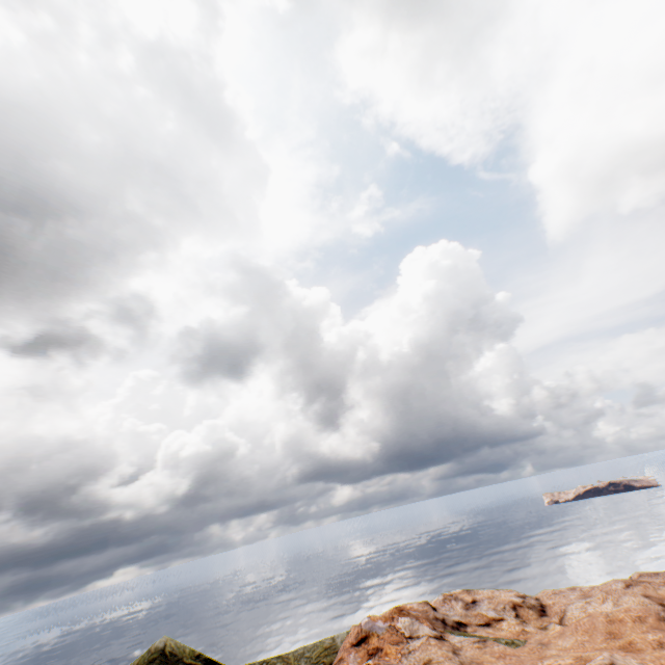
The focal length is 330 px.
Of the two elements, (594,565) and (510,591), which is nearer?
(510,591)

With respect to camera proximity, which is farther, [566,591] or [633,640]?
[566,591]

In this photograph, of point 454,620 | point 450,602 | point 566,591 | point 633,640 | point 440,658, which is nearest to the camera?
point 440,658

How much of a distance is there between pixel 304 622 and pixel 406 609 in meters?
69.5

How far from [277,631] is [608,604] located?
244ft

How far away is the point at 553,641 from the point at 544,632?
5.46 m

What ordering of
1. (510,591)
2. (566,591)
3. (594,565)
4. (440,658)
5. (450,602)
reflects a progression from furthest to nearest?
(594,565)
(566,591)
(510,591)
(450,602)
(440,658)

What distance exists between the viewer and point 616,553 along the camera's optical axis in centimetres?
7838

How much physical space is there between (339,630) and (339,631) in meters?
0.55

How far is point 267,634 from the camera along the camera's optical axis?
7688 centimetres

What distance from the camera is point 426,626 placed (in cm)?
2450

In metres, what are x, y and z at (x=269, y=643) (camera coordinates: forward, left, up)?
(71.38, 13.49, -66.80)

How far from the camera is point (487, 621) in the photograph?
3092 cm

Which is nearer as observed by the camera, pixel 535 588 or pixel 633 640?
pixel 633 640

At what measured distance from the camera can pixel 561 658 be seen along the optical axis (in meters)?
18.3

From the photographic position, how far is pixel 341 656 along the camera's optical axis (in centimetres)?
2195

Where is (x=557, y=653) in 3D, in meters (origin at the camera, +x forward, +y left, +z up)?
(23.41, -15.84, -22.57)

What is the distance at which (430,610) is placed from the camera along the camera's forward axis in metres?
28.8

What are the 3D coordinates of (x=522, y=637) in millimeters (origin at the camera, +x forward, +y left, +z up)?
(28031, -15987, -25710)

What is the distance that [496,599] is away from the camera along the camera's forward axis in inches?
1398

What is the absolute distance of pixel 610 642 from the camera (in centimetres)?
2395

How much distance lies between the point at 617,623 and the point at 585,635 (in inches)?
109

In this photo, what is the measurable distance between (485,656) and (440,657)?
370cm
